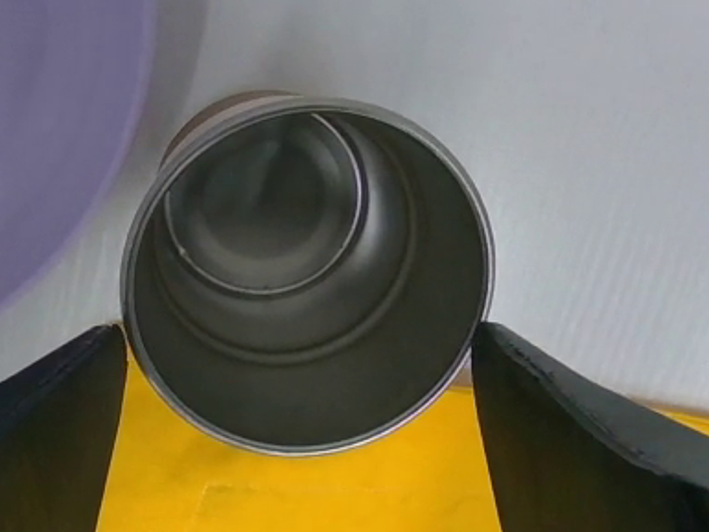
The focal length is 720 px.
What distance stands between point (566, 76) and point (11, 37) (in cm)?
16.4

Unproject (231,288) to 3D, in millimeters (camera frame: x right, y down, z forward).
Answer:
(-34, 6, 194)

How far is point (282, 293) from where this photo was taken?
19.3 cm

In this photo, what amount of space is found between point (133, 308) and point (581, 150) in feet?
0.52

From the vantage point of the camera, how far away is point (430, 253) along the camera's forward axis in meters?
0.17

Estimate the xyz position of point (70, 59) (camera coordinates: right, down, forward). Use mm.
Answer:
(-77, -56, 188)

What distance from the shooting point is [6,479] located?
0.09m

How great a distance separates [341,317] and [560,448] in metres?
0.09

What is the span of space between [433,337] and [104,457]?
0.07 meters

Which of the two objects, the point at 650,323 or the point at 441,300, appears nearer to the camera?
the point at 441,300

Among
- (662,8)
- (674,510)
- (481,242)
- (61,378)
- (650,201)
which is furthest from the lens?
(650,201)

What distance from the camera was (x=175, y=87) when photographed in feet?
0.66

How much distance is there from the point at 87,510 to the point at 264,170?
9.8cm

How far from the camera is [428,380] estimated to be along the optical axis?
156mm

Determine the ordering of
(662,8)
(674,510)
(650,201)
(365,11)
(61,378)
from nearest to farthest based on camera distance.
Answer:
(674,510), (61,378), (365,11), (662,8), (650,201)

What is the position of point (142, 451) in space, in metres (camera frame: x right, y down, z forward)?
(-0.070, 0.062, 0.234)

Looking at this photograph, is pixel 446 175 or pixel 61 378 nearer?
pixel 61 378

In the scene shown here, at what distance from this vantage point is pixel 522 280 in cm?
24.8

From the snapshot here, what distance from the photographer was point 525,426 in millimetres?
116

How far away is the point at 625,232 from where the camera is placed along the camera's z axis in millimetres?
251

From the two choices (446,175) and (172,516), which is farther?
(172,516)

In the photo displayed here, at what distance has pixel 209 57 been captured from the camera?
0.20 meters

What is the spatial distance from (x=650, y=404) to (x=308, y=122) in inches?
6.99
